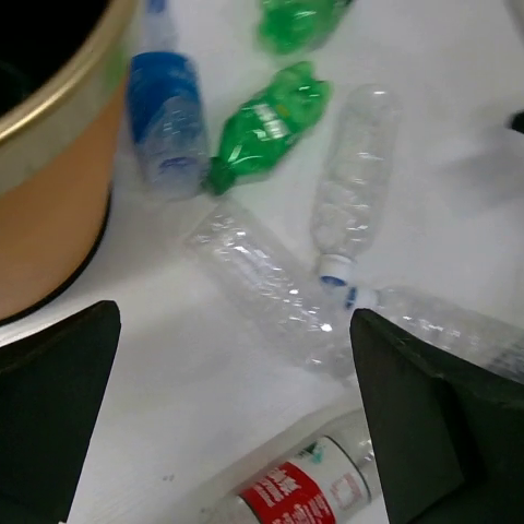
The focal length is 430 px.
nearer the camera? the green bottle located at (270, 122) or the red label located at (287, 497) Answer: The red label
